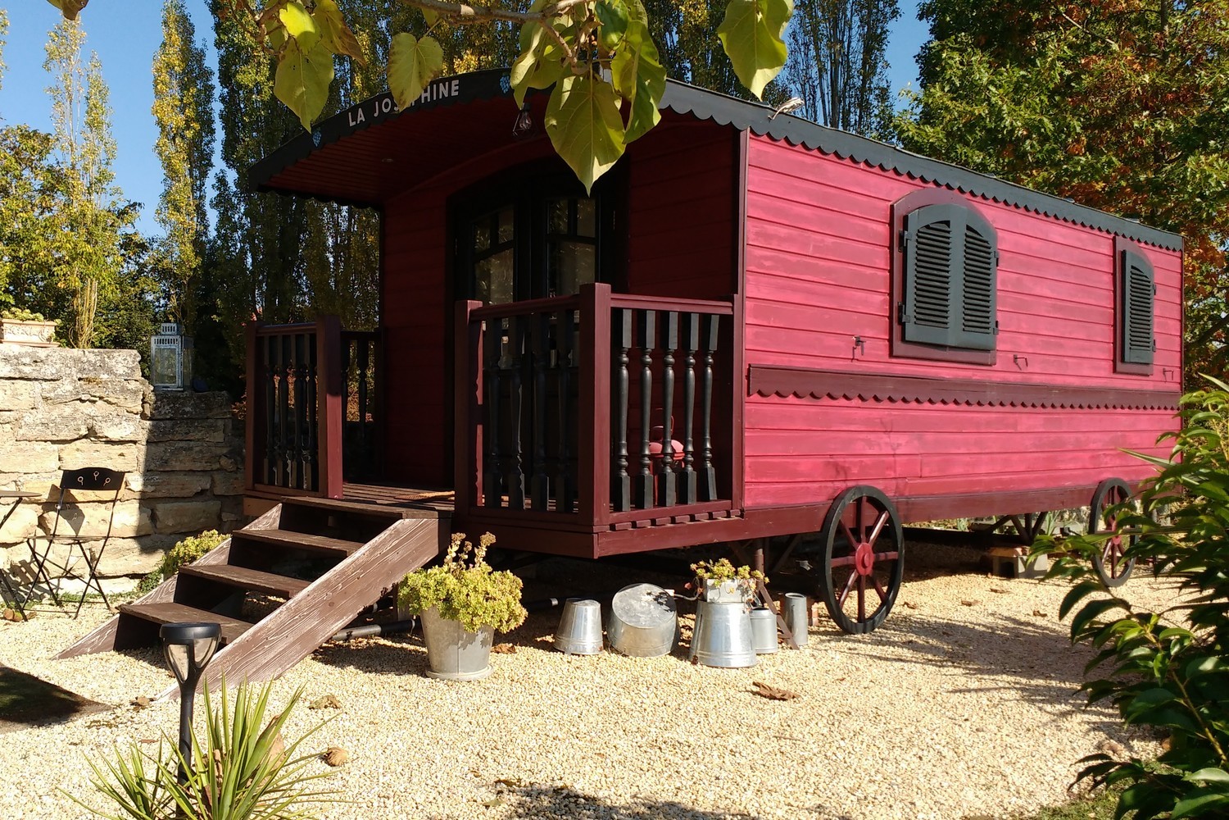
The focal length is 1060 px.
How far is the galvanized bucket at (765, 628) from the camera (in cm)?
544.1
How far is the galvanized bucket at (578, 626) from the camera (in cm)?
538.7
